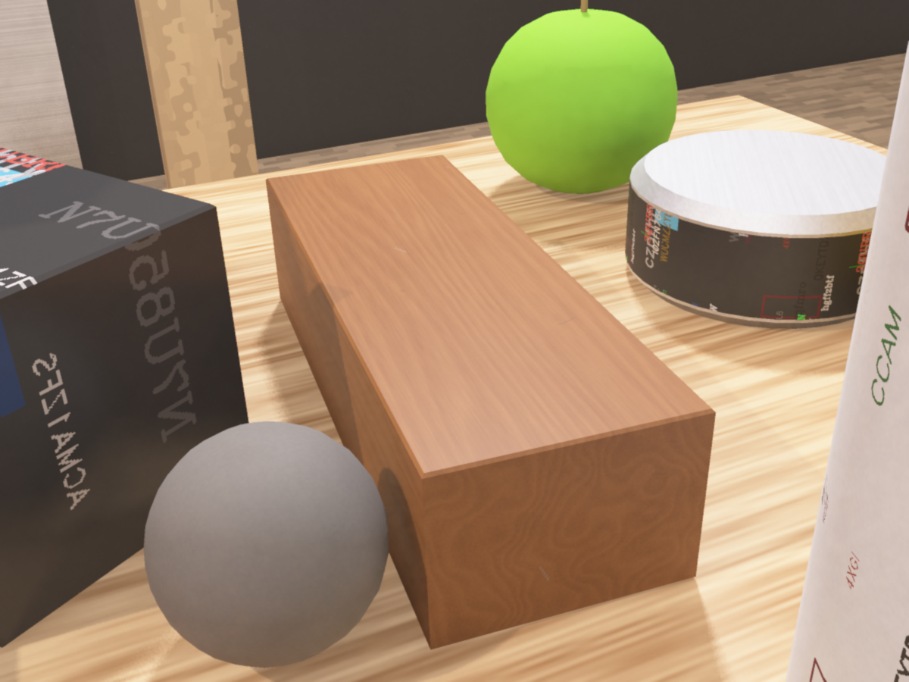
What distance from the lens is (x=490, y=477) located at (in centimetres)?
16.7

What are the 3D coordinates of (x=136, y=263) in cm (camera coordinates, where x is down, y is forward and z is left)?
(-1.5, 18.7, 6.0)

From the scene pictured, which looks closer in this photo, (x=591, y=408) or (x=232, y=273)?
(x=591, y=408)

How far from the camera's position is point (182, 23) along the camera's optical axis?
1.56m

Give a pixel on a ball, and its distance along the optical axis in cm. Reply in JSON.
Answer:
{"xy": [266, 544], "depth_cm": 15.6}

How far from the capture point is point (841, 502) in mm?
120

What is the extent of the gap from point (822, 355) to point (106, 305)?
188 millimetres

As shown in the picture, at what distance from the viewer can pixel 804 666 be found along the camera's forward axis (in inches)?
5.31

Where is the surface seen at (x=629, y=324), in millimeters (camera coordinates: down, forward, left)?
(-5, 290, -51)

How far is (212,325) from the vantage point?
0.21m

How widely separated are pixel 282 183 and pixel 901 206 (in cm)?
21.0

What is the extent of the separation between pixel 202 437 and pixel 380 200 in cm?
9.0

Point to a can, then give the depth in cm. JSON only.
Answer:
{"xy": [754, 226], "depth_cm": 27.0}

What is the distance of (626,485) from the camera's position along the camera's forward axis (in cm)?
17.9

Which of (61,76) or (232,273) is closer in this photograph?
(232,273)

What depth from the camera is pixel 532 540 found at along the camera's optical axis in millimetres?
177

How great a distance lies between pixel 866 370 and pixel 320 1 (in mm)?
2584

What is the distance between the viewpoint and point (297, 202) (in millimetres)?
273

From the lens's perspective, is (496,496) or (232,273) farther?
(232,273)
